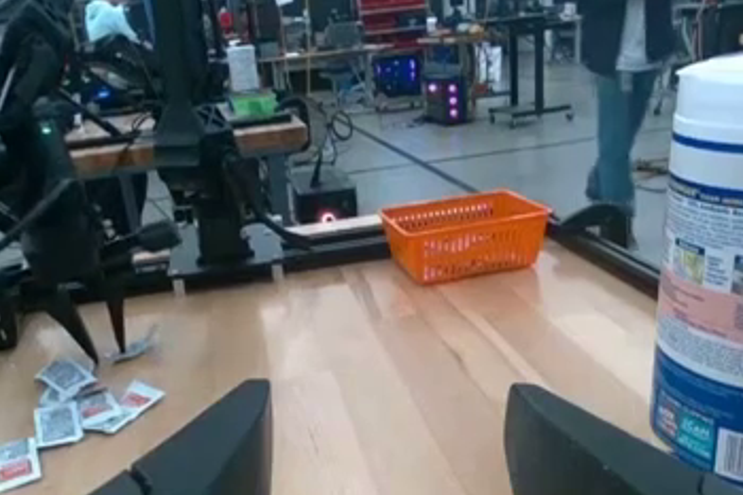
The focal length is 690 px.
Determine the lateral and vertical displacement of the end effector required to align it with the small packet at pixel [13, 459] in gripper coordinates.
216 mm left / 196 mm down
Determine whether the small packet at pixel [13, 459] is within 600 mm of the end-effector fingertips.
yes
